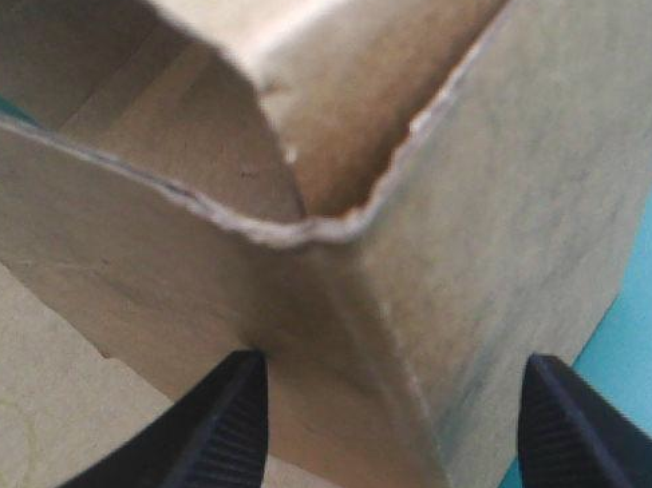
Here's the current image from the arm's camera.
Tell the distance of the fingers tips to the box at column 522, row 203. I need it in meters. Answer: 0.043 m
